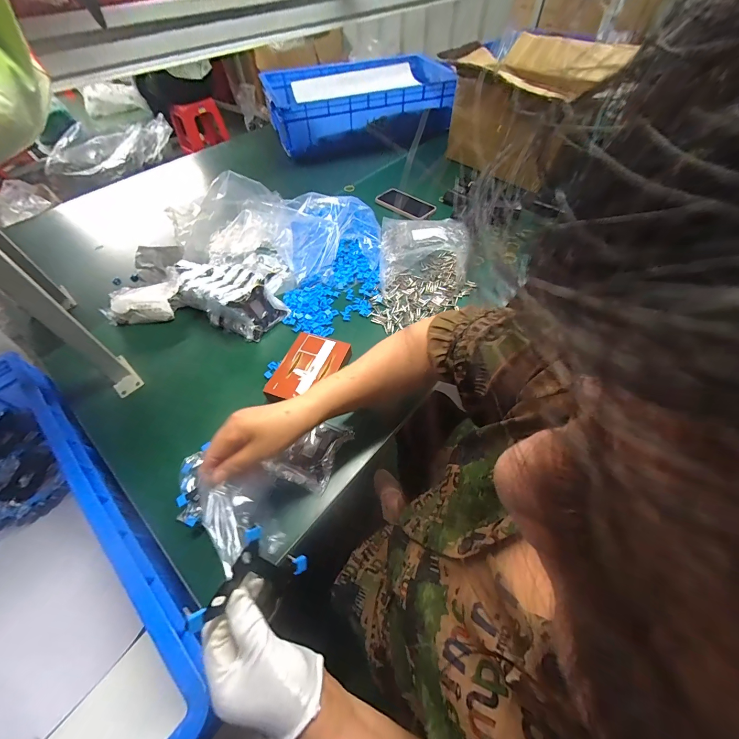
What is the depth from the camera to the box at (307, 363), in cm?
55.4
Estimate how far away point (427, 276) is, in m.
0.663
